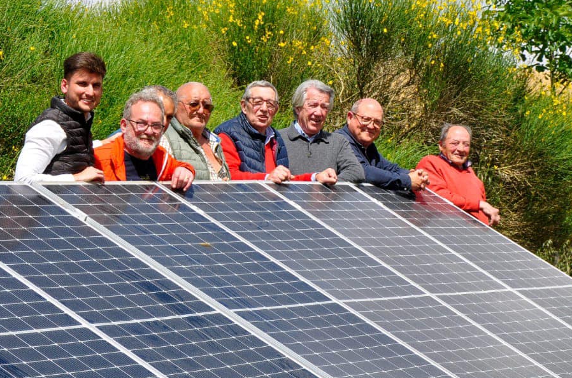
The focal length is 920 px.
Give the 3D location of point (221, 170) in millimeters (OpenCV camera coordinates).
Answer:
(-586, -166, 8440)

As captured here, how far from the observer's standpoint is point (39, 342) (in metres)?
4.51

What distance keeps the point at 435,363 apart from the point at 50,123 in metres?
3.38

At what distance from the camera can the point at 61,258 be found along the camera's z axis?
212 inches

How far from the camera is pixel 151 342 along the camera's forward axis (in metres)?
4.79

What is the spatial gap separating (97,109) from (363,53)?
6.35 m

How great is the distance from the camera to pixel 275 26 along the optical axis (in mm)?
18952

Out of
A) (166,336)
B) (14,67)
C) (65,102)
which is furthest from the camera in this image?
(14,67)

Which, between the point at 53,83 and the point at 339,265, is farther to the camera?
the point at 53,83

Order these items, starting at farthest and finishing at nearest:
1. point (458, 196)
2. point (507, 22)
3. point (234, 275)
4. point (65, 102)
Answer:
point (507, 22) → point (458, 196) → point (65, 102) → point (234, 275)

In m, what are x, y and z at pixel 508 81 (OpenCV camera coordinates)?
(4.46, -2.15, 18.38)

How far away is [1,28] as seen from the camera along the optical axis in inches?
583

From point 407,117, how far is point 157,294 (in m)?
13.3

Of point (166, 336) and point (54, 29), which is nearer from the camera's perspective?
point (166, 336)

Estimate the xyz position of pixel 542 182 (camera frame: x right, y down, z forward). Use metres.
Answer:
(5.01, -0.12, 17.94)

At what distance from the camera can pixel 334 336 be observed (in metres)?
5.47

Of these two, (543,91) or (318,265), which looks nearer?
(318,265)

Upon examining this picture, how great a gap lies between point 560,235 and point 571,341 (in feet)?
41.1

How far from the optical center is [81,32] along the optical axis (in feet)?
53.0

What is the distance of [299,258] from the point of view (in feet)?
21.3

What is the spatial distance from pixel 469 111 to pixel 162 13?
24.3ft

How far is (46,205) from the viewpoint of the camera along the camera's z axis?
5.98m

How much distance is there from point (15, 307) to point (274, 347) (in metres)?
1.40
